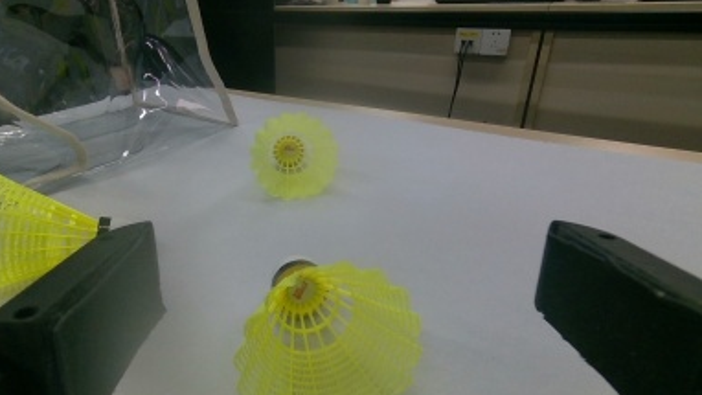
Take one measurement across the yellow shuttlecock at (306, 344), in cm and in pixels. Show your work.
Real span ≈ 6.5 cm
Edge pixels: (245, 342), (420, 350)
Apparent span = √((420 − 245)² + (350 − 342)²) = 175 px
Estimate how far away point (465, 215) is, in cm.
27.3
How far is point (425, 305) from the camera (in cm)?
20.0
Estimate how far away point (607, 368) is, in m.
0.071
